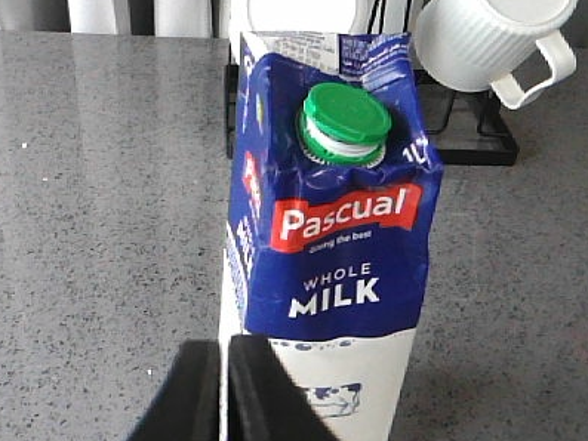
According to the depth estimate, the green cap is 0.24m from the camera.
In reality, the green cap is 0.03m wide.
